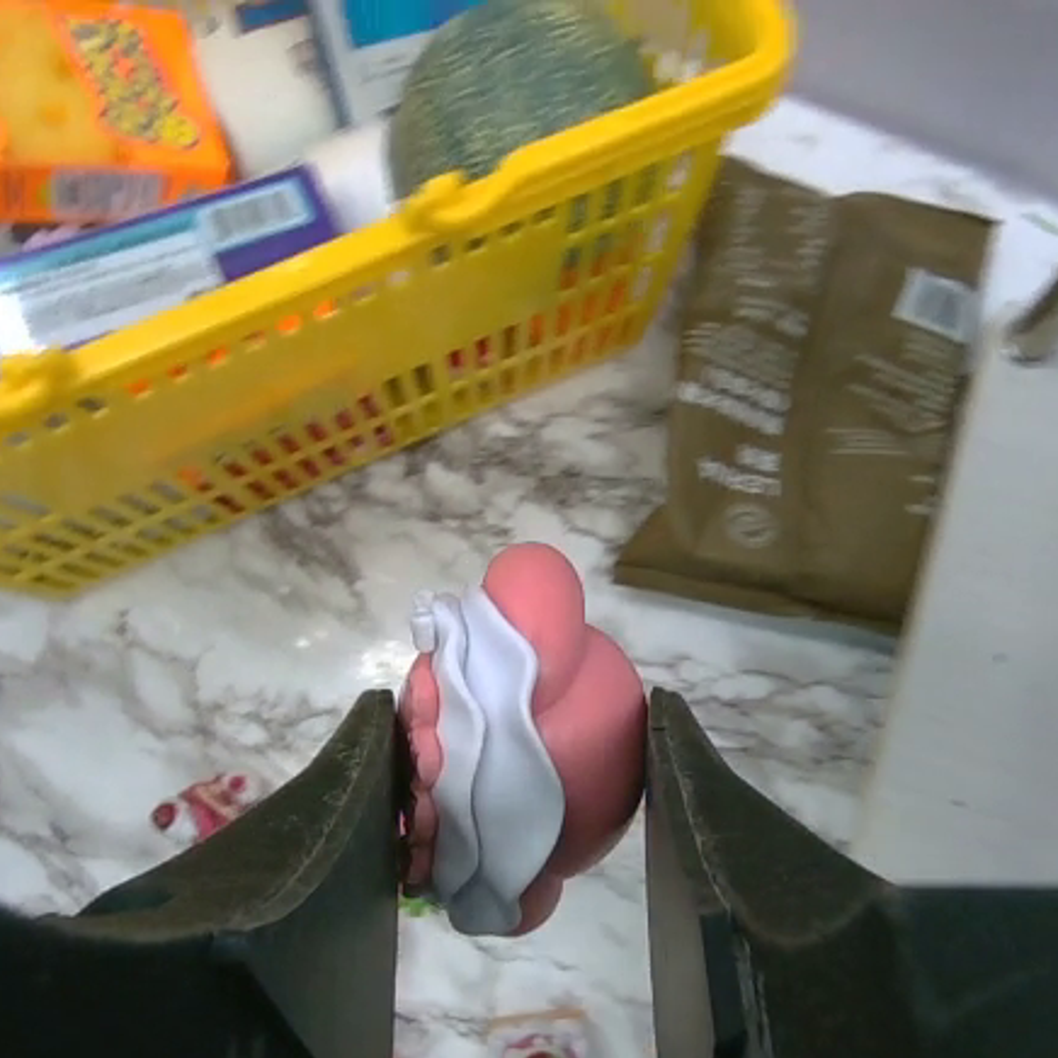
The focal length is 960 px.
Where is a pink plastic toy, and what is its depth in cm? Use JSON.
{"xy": [520, 704], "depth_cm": 12.0}
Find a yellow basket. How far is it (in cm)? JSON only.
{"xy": [110, 450], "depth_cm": 39.8}
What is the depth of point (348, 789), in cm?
10.1
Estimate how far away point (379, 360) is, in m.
0.43
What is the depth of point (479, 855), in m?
0.12
